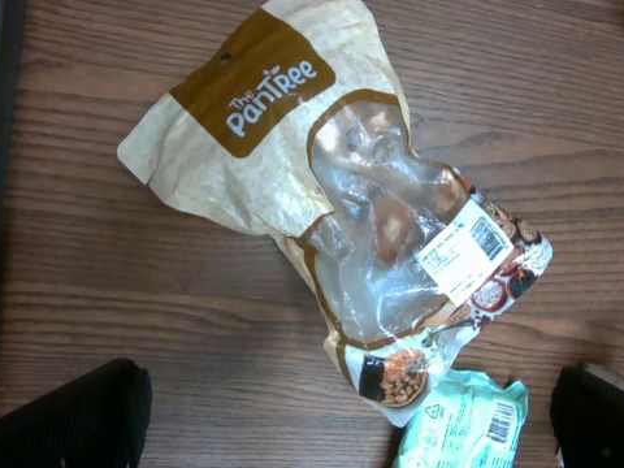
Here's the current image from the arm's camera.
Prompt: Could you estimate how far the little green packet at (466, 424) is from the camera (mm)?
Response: About 258 mm from the camera.

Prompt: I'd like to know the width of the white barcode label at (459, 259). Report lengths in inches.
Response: roughly 1.8 in

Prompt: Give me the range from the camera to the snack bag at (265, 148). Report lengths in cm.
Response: That's 19.9 cm.

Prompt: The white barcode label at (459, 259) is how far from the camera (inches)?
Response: The white barcode label at (459, 259) sits about 9.2 in away.

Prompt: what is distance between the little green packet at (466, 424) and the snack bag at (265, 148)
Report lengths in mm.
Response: 201 mm or so.

